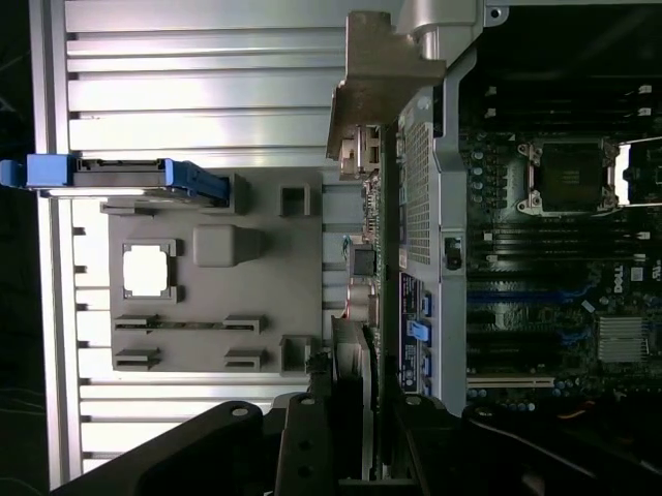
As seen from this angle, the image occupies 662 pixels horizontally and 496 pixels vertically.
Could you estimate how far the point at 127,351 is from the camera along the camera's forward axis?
0.407 m

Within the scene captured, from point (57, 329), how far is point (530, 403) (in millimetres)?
491

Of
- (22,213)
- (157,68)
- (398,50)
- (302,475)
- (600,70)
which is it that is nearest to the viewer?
(302,475)

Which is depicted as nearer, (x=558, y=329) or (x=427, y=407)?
(x=427, y=407)

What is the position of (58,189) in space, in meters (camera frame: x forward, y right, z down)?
(0.266, -0.179, -0.042)

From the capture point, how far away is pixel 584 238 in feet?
1.283

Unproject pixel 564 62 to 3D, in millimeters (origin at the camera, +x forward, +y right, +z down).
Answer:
(350, 204, -166)

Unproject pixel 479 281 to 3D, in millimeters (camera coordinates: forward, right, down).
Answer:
(394, 145, 28)

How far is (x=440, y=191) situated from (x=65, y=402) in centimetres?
44.1

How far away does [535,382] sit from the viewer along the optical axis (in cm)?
38.7

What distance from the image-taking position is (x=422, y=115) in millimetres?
259

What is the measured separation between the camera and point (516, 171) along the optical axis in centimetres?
39.0

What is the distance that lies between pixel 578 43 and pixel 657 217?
7.75 inches

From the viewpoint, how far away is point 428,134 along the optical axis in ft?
0.884

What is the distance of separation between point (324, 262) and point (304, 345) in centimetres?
8.5

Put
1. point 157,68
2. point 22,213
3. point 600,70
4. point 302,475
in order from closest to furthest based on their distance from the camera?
1. point 302,475
2. point 600,70
3. point 157,68
4. point 22,213

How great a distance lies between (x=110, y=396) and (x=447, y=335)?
371mm

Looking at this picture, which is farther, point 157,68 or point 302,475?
point 157,68

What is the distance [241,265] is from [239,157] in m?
0.110

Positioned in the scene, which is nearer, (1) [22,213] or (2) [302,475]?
(2) [302,475]

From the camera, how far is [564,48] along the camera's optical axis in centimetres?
31.7

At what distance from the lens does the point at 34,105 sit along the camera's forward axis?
417 millimetres

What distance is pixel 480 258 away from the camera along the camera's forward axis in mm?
394
